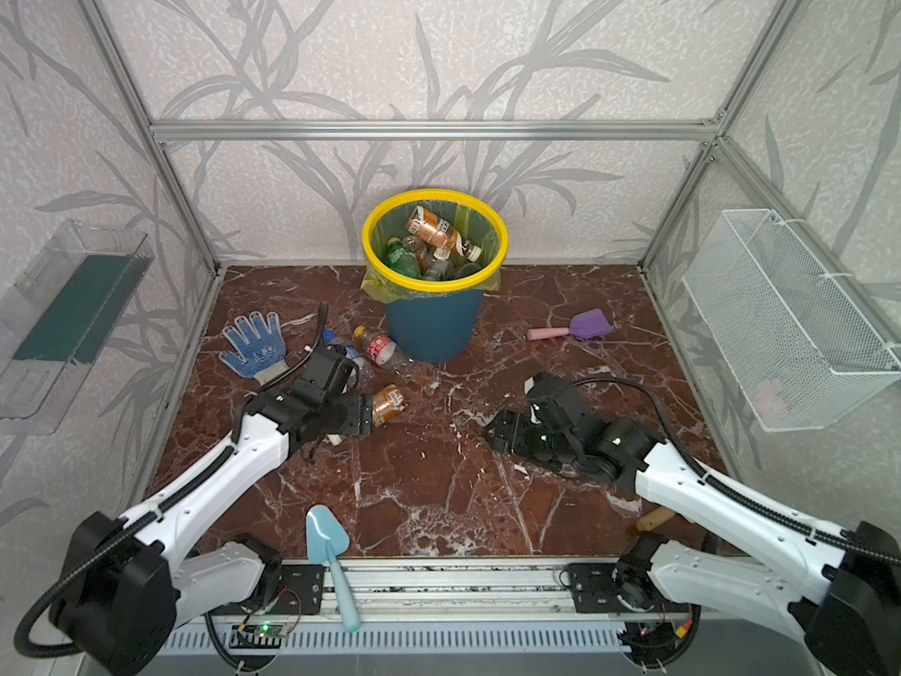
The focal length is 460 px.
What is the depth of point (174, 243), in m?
1.117
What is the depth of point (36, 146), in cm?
70.4
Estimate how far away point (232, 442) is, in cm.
51.0
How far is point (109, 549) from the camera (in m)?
0.396
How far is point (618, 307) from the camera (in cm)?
115.2
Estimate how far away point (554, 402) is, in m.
0.613
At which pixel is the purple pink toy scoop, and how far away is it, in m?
(588, 325), 1.103 m
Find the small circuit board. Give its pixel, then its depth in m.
(249, 635), 0.735 m
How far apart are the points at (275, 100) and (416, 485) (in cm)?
82.1
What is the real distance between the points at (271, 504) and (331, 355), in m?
0.384
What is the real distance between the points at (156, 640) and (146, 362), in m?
0.678
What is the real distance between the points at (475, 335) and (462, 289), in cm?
31.4
